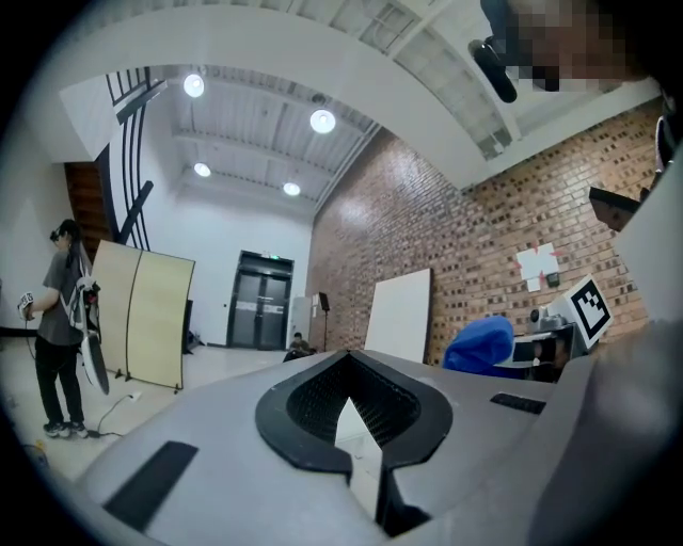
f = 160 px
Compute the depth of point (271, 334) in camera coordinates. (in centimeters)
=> Maybe 508.9 centimeters.
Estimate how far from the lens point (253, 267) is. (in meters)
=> Depth: 5.217 meters.
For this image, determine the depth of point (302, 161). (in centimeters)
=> The camera is 473.4 centimeters from point (302, 161).
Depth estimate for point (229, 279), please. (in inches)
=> Maybe 183.0 inches.
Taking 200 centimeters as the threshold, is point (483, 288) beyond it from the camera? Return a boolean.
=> False
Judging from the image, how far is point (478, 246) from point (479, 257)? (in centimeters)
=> approx 10.3 centimeters
